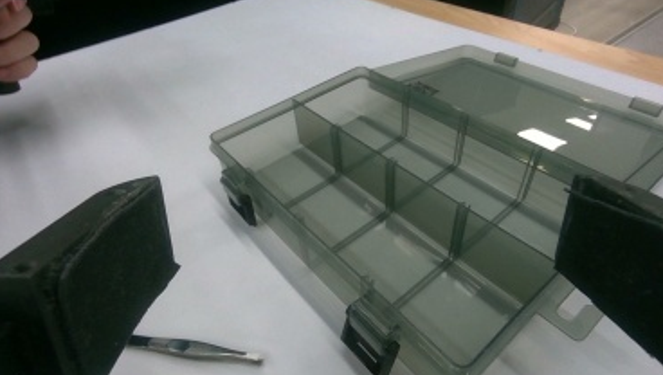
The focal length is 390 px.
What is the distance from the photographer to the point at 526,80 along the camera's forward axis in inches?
13.20

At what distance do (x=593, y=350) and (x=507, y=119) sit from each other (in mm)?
181

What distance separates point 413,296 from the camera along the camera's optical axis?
19.5cm

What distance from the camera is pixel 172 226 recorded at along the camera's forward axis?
9.77 inches

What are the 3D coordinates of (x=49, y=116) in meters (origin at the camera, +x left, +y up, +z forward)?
(0.264, 0.067, 0.368)

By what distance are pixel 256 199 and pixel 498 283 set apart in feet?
0.439

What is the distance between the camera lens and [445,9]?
20.39 inches

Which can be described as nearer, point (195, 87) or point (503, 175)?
point (503, 175)

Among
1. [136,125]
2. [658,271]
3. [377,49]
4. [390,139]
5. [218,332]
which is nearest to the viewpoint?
[658,271]

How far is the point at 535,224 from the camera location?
22.2cm

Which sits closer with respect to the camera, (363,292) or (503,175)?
(363,292)

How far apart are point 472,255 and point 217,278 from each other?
0.137 meters

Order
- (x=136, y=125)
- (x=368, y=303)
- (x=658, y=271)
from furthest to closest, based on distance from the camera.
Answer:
(x=136, y=125) > (x=368, y=303) > (x=658, y=271)

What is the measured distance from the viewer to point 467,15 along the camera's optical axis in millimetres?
499

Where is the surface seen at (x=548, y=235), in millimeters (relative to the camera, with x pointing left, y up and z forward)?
(-121, -27, 215)

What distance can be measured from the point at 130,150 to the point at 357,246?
20.9 centimetres

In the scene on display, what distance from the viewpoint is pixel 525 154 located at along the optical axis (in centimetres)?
22.2

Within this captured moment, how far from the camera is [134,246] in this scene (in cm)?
7.4

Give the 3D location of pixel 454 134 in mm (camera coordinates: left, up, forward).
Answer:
(-81, 35, 257)

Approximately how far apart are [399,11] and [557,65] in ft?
0.698

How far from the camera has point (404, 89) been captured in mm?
277

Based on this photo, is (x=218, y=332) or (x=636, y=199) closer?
(x=636, y=199)

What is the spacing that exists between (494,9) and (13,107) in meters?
1.430
